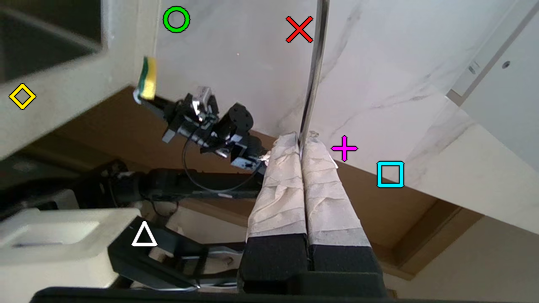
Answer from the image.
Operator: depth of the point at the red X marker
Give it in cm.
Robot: 63.9
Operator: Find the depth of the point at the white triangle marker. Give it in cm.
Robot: 44.0
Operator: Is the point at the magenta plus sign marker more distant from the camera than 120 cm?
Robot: No
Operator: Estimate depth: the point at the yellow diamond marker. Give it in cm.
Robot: 40.8
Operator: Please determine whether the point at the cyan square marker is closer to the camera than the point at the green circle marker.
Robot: No
